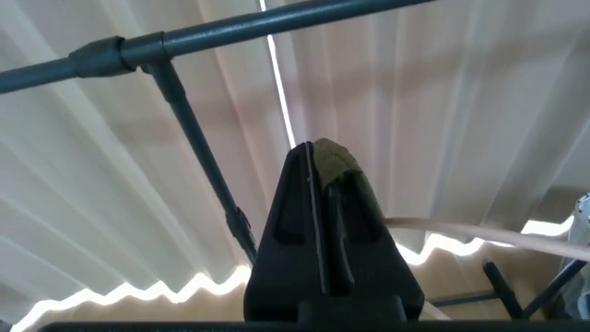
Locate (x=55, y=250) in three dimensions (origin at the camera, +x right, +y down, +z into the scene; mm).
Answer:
(-799, 292, 1014)

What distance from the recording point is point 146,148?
0.721 m

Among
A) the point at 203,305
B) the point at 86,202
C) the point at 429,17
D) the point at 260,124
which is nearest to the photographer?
the point at 429,17

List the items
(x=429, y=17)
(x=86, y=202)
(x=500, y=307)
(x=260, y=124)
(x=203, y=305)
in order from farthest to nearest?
(x=203, y=305), (x=500, y=307), (x=86, y=202), (x=260, y=124), (x=429, y=17)

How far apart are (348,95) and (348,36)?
0.135 meters

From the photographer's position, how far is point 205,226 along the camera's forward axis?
3.234 ft

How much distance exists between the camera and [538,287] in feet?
3.408

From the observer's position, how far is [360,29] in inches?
21.81

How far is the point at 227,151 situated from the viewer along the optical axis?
0.765 metres

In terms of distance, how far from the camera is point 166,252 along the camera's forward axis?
1110 millimetres

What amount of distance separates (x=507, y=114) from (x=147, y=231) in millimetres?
1109

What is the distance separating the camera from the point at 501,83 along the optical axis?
2.278ft

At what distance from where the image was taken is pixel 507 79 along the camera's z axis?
68.5cm

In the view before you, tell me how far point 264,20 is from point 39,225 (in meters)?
1.058

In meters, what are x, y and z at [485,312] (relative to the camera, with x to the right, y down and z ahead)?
(0.675, 0.510, 1.019)

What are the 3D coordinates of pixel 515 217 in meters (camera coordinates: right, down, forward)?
(0.821, 0.191, 1.075)

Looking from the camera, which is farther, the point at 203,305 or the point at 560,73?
the point at 203,305

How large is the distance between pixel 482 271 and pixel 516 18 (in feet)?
2.973

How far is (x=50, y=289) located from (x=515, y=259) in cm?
183.6

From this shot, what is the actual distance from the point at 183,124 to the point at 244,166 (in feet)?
1.690

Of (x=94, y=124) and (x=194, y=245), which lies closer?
(x=94, y=124)

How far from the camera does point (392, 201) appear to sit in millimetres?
992

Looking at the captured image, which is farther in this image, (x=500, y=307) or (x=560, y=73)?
(x=500, y=307)
